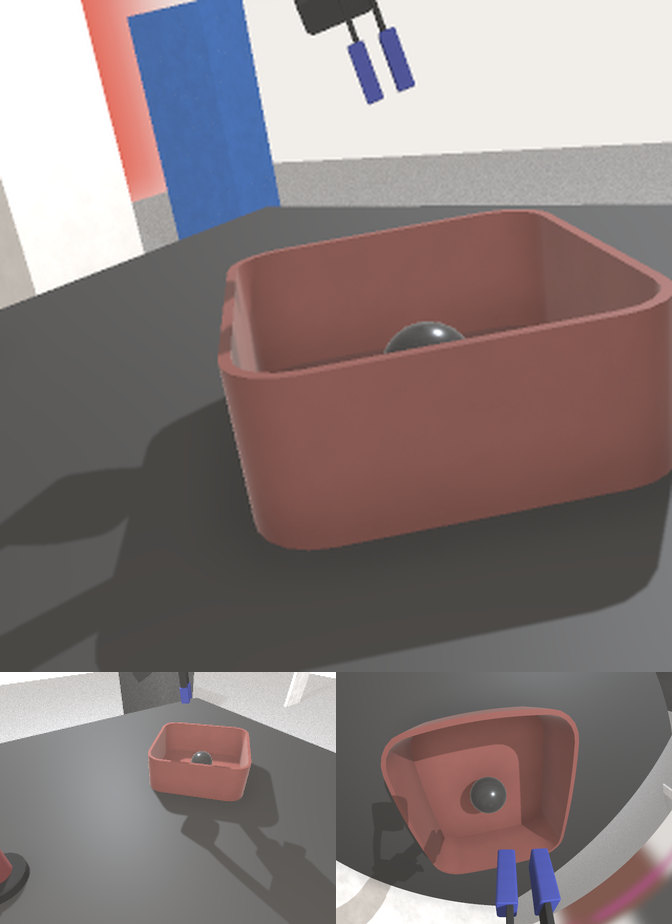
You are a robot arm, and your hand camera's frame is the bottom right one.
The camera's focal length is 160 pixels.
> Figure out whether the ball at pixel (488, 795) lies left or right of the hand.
Left
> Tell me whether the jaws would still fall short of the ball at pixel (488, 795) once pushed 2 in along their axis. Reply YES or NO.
YES
